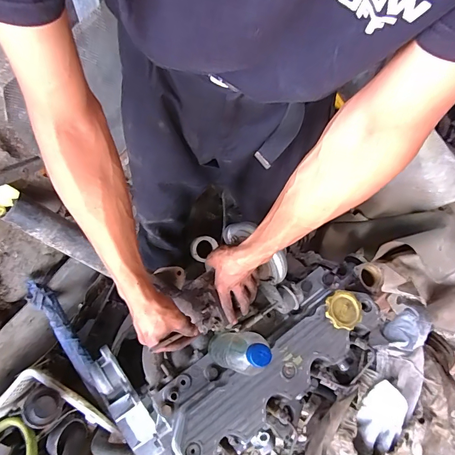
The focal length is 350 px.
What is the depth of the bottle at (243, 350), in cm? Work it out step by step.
Endpoints: (208, 353), (272, 353)
True span ≈ 10.6 cm
Apparent span = 272 - 208 = 64 px
Depth = focal length × true span / apparent span = 350 × 10.6 / 64 = 58.0 cm
